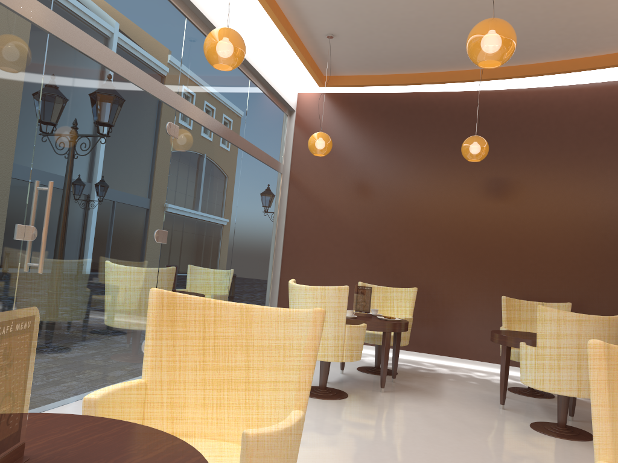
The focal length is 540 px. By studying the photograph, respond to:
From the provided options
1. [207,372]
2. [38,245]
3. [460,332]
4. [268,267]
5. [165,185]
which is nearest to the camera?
[207,372]

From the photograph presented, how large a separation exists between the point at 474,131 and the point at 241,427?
632 cm

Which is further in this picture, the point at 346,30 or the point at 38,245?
the point at 346,30

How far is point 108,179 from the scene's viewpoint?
4.13m

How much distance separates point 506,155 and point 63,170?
565 centimetres

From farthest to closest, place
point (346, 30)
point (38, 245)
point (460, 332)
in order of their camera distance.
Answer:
point (460, 332), point (346, 30), point (38, 245)

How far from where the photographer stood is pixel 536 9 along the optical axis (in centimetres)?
553

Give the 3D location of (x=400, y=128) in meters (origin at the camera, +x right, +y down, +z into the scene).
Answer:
(1.33, -1.50, 7.78)

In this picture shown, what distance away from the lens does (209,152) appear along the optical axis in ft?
18.8

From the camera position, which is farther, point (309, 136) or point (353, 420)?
point (309, 136)

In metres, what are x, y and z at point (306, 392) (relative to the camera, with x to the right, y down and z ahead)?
(-0.01, 0.54, 1.81)

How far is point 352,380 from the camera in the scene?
5608mm

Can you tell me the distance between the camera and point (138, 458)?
1240 millimetres

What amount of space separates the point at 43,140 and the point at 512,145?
5840 millimetres

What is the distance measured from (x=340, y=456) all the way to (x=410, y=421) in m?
1.14

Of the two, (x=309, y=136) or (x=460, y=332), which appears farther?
(x=309, y=136)

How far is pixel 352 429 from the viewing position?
3901mm

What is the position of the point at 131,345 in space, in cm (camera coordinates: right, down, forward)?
(-152, 98, 460)

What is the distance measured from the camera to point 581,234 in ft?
22.0

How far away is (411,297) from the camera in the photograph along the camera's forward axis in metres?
6.37

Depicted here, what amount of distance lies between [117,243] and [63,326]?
80 cm

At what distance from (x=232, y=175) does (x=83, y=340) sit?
9.53 ft

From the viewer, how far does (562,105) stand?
6963 mm
